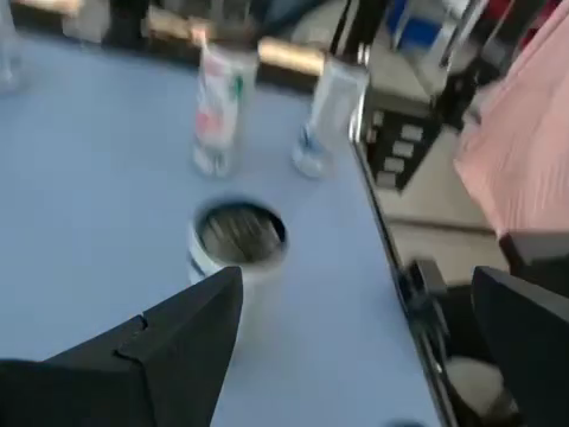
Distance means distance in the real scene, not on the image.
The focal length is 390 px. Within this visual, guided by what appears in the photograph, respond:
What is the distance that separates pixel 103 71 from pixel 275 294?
44.2 centimetres

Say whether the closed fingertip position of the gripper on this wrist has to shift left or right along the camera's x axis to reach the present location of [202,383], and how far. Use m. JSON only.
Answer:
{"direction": "left", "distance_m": 0.038}

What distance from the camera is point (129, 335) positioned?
6.9cm

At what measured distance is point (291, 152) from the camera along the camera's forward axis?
0.597 m

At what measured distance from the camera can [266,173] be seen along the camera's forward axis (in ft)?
1.785

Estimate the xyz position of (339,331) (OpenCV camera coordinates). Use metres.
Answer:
(0.057, 0.121, 0.387)

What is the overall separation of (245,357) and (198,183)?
0.234 metres

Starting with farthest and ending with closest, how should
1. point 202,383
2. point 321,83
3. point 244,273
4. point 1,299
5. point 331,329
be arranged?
point 321,83 > point 331,329 > point 1,299 > point 244,273 > point 202,383

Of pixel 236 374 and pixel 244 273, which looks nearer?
pixel 244 273

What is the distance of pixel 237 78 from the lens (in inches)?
15.76

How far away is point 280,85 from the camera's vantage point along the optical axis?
0.724 meters

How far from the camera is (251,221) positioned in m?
0.248

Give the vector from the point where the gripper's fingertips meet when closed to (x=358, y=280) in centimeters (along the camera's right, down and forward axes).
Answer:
(6.7, 5.9, 34.0)

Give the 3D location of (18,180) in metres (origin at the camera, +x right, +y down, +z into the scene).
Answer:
(-0.270, -0.033, 0.417)

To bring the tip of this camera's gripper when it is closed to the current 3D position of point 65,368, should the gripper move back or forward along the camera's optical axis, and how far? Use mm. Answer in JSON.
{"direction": "back", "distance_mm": 61}

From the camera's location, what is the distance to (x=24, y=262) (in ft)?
1.161

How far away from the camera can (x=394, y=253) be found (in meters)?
0.489

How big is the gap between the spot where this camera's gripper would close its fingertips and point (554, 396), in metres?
0.052

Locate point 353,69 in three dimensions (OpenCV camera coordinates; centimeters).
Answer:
(8.3, -17.1, 45.1)

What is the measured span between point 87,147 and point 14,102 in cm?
10.8

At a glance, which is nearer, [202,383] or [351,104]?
[202,383]

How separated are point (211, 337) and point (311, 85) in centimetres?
68.3

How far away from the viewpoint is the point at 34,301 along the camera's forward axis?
331 mm

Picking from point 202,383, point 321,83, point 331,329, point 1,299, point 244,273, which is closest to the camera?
point 202,383

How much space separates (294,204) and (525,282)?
0.431 meters

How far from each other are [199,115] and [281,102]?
298mm

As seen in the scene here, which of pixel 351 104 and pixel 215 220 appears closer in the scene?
pixel 215 220
